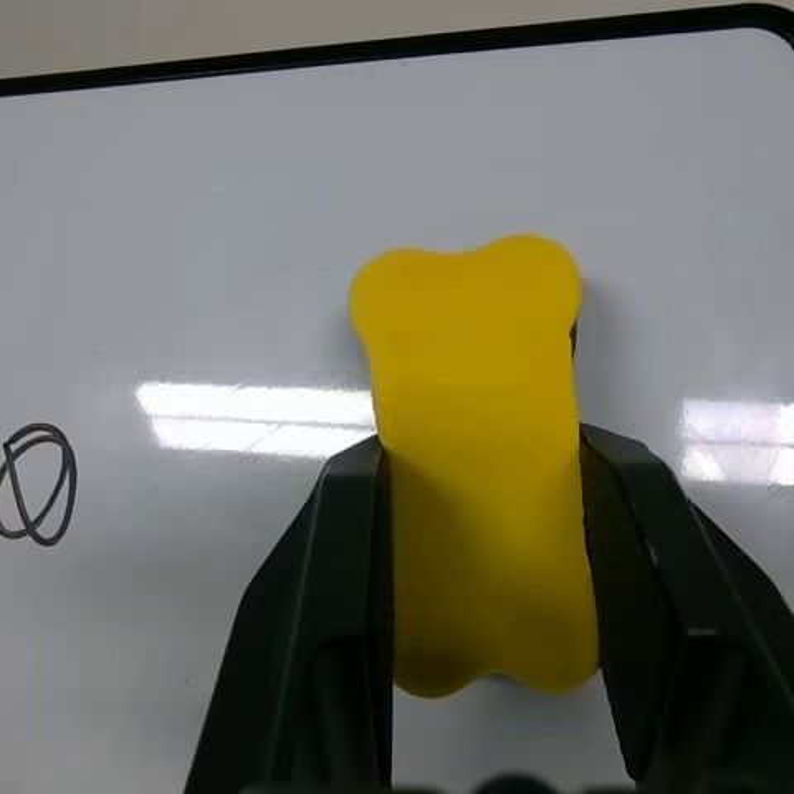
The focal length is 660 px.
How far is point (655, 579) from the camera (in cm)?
6.6
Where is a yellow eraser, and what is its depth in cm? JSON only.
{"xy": [473, 480], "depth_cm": 9.1}
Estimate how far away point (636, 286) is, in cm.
11.4
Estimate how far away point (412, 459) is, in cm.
9.4
